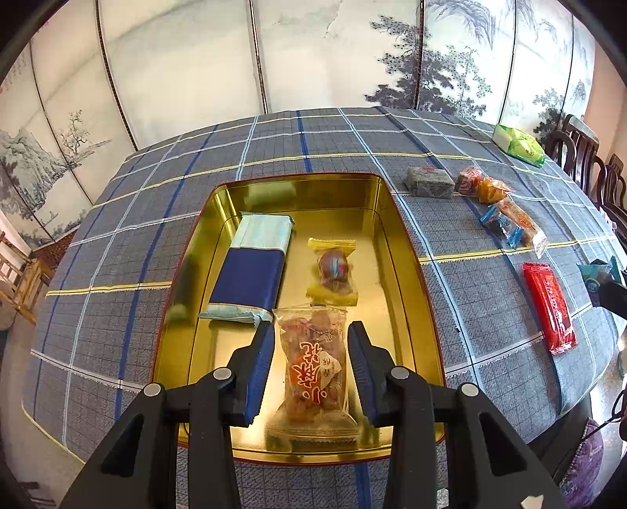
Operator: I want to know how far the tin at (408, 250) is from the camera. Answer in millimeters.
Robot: Looks like 173 mm.
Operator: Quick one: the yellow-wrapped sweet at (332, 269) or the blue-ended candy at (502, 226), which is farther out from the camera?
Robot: The blue-ended candy, I'd say.
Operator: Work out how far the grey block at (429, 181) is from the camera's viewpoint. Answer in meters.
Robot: Close to 0.261 m.
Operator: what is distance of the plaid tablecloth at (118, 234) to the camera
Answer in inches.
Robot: Around 10.9 in.
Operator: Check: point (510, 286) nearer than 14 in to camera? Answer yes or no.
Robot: Yes.
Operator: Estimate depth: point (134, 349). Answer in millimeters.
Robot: 174 mm, roughly.
